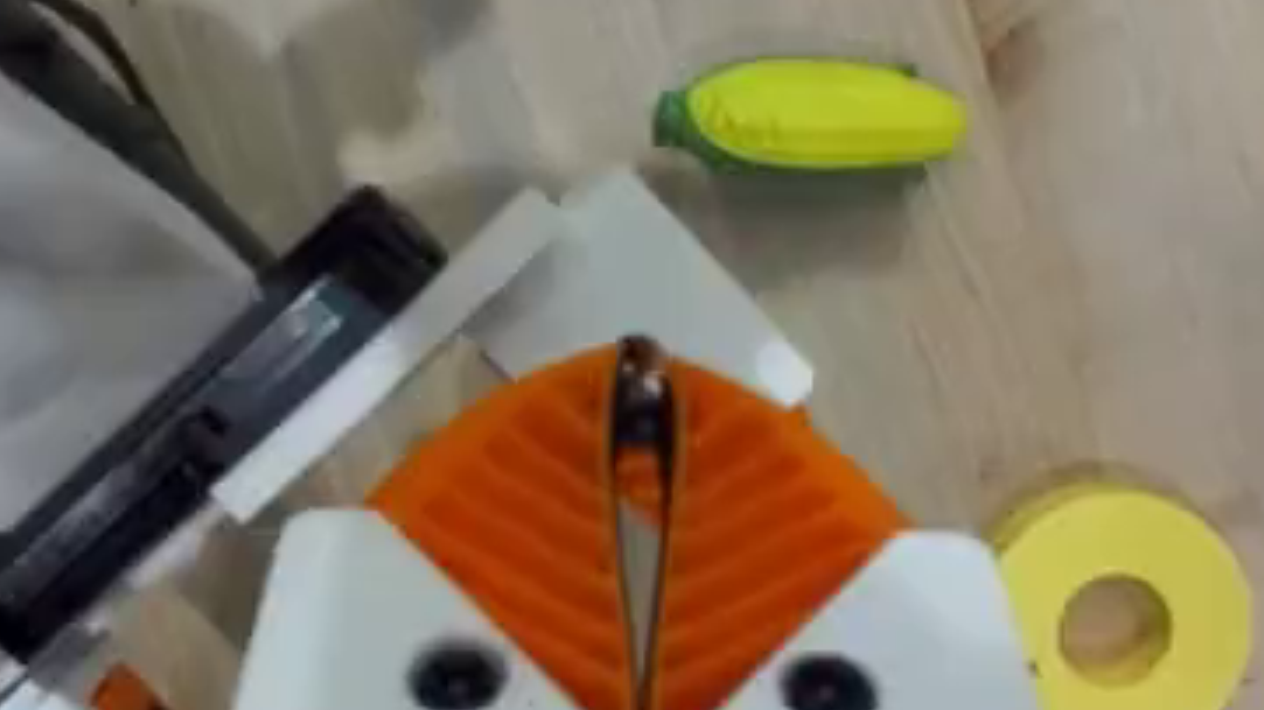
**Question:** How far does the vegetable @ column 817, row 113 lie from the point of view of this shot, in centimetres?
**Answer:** I'd estimate 36.1 centimetres.

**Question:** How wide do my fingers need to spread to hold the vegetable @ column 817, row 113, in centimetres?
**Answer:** roughly 3.3 centimetres

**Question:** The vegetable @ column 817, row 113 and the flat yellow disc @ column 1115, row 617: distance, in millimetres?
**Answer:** Close to 192 millimetres.

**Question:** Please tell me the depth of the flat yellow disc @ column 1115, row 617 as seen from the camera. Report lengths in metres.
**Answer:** 0.412 metres from the camera.

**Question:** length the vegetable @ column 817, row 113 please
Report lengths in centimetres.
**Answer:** Around 9.1 centimetres long.

